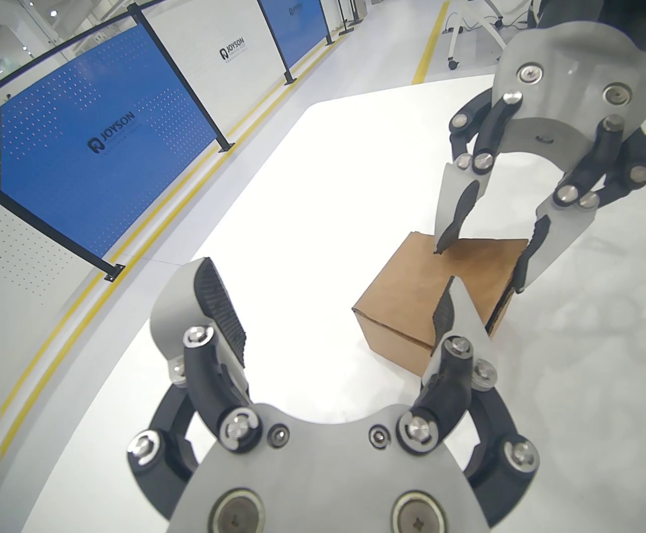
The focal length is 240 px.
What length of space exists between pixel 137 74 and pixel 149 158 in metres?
0.548

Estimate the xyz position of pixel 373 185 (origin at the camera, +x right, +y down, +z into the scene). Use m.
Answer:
(0.067, -0.121, 0.360)

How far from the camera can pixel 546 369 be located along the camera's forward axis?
0.579 feet

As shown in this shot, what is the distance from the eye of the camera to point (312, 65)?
9.801 ft

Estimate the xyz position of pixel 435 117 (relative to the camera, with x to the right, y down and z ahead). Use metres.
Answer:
(0.184, -0.259, 0.410)

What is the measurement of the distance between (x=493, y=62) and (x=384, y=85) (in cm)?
83.6

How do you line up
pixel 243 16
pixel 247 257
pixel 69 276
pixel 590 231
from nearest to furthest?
pixel 590 231 → pixel 247 257 → pixel 69 276 → pixel 243 16

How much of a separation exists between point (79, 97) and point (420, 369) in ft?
7.219

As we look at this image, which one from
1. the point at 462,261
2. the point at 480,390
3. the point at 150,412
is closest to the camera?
the point at 480,390

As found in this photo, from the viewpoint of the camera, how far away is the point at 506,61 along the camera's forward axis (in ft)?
0.375

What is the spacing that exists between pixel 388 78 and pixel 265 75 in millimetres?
1357

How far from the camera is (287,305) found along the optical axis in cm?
28.7

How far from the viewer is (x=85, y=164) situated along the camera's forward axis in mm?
1388

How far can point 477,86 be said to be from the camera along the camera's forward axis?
0.427 meters

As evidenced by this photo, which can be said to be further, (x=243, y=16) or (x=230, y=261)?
(x=243, y=16)

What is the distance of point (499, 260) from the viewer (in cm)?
15.0

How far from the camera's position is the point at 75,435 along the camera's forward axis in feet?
0.900

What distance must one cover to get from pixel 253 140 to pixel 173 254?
1291 mm

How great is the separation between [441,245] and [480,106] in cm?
8.1

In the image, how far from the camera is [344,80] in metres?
2.366

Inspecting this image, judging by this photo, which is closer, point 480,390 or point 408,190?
point 480,390

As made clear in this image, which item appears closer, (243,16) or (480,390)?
(480,390)

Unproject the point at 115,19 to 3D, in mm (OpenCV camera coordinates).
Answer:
(-1422, -1634, 1388)
